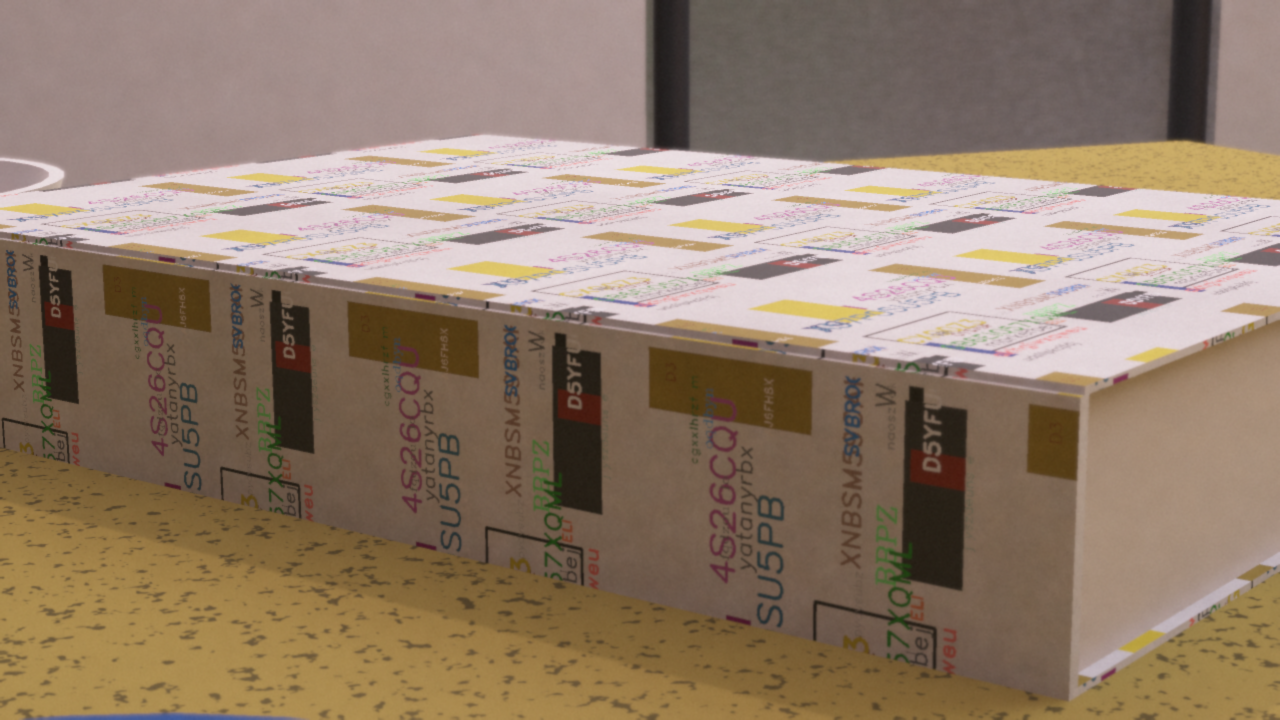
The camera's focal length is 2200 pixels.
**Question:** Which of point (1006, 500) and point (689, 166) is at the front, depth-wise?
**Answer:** Point (1006, 500) sits closer.

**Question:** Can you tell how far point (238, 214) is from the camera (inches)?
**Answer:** 13.9 in from the camera.

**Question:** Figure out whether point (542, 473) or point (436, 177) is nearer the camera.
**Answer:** Should be point (542, 473).

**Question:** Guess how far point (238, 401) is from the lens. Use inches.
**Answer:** It's about 12.1 in away.

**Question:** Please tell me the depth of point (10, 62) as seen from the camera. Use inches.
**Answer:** It's about 128.3 in away.

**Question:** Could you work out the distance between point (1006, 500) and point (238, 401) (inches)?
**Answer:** Just about 4.7 in.

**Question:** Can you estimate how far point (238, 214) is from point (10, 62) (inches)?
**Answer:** About 120.5 in apart.

